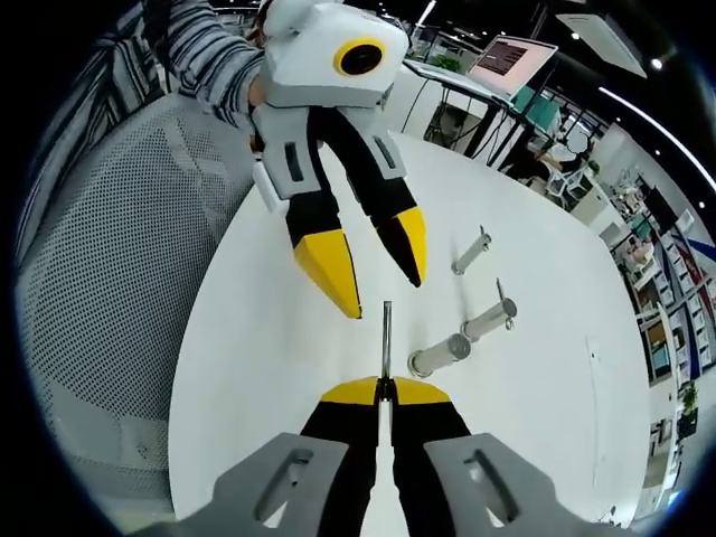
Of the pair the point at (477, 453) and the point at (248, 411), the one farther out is the point at (248, 411).
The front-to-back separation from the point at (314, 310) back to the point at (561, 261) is 0.18 meters.
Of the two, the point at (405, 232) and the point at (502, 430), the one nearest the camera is the point at (405, 232).
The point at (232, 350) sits 0.16 meters from the camera.
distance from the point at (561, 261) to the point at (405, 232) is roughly 0.45 meters
